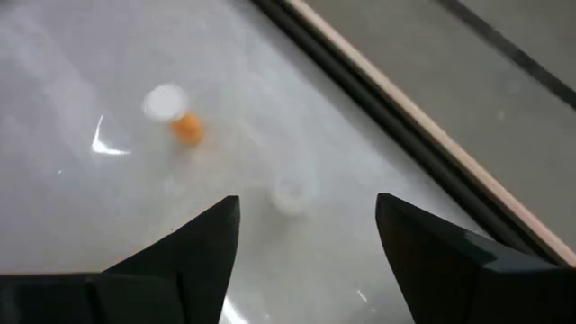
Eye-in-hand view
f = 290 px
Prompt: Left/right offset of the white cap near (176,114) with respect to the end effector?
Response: left by 8.4 cm

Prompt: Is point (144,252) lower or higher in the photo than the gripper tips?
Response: lower

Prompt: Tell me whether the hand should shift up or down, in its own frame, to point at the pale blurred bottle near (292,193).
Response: down

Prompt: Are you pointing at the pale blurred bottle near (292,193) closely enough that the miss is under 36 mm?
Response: no

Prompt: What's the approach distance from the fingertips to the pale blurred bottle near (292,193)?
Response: 11.7 cm

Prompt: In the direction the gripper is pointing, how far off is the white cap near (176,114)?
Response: 9.6 cm

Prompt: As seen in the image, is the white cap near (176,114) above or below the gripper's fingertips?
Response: above

